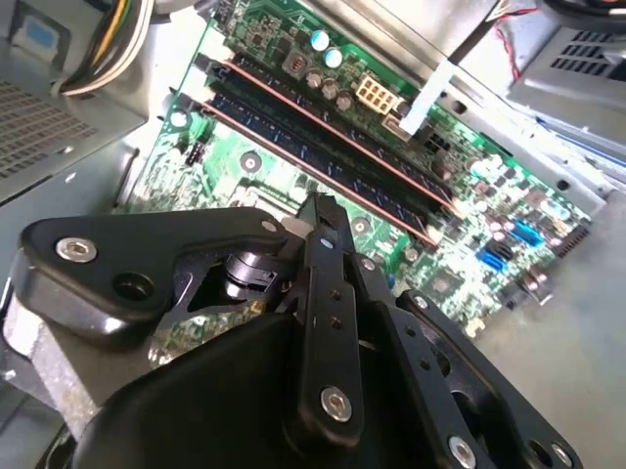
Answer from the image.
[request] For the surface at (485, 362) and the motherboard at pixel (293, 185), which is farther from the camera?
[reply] motherboard at pixel (293, 185)
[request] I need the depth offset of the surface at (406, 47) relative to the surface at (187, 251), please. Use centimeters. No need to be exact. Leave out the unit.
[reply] 12
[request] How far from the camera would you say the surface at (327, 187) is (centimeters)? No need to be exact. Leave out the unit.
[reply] 22
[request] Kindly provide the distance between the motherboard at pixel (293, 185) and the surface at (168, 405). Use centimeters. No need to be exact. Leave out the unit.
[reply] 17
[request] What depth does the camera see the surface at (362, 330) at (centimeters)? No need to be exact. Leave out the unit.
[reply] 10
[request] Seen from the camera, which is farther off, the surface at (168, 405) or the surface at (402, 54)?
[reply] surface at (402, 54)
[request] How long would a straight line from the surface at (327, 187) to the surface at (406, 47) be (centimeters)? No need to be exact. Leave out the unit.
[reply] 8
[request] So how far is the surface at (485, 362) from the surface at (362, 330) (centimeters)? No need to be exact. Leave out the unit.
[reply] 3
